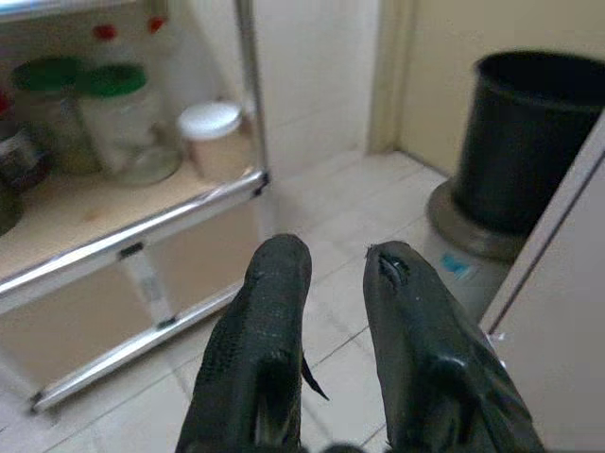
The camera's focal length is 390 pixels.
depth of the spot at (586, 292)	47.9cm
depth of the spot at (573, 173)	43.0cm
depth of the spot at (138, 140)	70.0cm
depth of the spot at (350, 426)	75.3cm
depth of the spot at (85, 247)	62.6cm
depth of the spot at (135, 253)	67.7cm
